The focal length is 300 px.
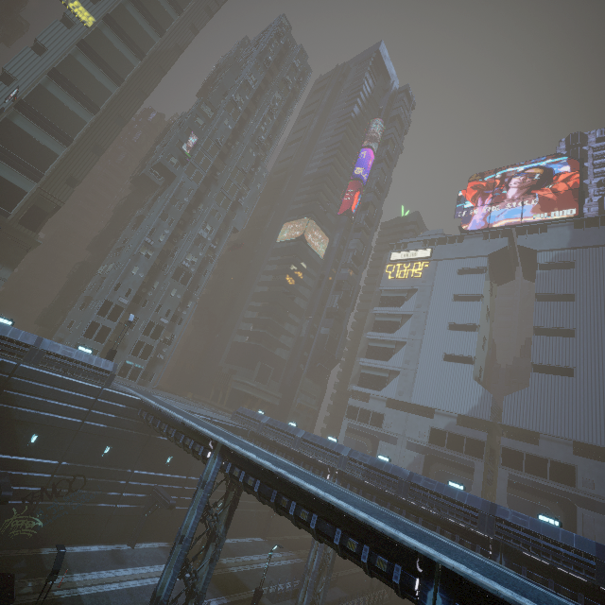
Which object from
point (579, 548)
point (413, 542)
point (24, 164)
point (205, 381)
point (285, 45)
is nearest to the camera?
point (413, 542)

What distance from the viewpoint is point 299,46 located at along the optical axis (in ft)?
213

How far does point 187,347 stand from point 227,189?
1389 inches

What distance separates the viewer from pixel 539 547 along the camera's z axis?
1917 centimetres

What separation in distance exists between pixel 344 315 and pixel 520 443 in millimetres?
38079

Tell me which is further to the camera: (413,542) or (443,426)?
(443,426)

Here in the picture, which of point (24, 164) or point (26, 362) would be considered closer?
point (26, 362)

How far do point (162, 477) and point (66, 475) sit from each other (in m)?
8.23

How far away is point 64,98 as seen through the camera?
37.4 meters

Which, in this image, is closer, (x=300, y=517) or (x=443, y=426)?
(x=300, y=517)

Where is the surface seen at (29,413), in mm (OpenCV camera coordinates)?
(-20229, 8239, 22438)

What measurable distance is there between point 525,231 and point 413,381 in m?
35.3

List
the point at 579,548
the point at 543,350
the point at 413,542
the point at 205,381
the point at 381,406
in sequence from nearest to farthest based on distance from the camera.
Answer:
the point at 413,542, the point at 579,548, the point at 543,350, the point at 381,406, the point at 205,381

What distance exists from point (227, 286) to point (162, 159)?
28.7 metres

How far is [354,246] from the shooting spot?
74312 millimetres

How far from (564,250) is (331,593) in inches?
2345

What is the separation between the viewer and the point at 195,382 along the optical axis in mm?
59688

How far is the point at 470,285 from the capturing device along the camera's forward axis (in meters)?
57.1

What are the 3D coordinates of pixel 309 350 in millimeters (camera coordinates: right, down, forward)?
(1535, 10337, 65500)

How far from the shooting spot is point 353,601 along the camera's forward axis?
29094 mm

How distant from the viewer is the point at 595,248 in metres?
48.0

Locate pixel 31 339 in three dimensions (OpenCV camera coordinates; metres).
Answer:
(-20.66, 2.85, 23.08)

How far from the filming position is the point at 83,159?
41062 millimetres
